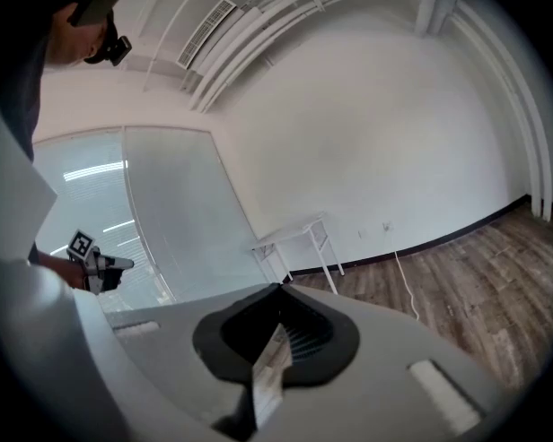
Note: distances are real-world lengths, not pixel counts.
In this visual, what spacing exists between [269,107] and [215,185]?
3.333ft

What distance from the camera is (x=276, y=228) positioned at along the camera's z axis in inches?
63.81

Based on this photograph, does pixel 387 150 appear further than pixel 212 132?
No

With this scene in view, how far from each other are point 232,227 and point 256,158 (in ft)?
2.710

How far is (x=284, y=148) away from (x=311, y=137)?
29.2 centimetres

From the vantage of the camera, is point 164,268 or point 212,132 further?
point 212,132

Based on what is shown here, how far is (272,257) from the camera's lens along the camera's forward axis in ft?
5.293

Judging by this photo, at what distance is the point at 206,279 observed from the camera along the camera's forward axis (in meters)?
1.047

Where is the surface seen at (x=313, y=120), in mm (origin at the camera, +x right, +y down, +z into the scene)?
(325, -880, 1002)

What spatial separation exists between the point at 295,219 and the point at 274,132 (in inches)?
37.07

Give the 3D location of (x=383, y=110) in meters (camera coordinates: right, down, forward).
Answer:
(0.805, -0.828, 0.679)

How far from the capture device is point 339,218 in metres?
1.153

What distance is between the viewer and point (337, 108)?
859 millimetres

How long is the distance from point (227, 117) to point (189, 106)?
522 mm

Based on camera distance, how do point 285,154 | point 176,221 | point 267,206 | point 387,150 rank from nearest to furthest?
point 387,150
point 176,221
point 285,154
point 267,206

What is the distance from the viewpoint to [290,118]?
1.106 m

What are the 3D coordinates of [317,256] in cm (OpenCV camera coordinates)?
(43.4, 38.3, 138.6)

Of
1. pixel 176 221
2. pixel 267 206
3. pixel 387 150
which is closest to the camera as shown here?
pixel 387 150

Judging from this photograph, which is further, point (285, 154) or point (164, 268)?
point (285, 154)

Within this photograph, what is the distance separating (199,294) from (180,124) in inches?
70.12

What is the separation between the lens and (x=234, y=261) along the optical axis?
128.1 centimetres

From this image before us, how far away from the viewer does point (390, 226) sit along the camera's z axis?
3.010 ft

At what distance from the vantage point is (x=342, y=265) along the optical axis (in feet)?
4.096
